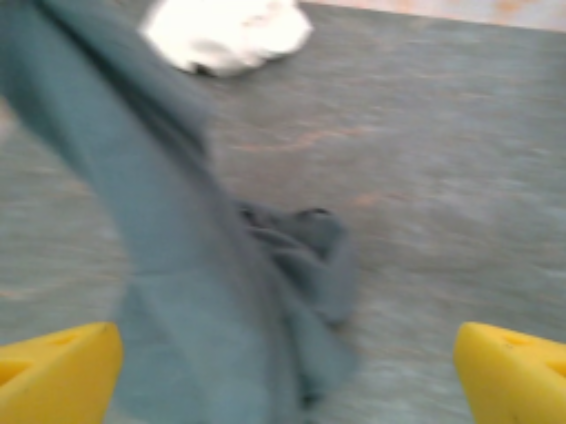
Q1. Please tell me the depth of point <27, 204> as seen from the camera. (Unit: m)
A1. 0.452 m

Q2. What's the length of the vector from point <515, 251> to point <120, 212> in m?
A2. 0.370 m

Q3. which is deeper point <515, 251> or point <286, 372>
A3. point <515, 251>

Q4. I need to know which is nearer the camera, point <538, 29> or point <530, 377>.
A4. point <530, 377>

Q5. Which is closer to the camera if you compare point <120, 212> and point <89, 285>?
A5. point <120, 212>

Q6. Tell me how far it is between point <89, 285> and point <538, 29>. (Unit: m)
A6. 0.688 m

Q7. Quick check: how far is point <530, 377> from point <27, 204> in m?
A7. 0.550 m

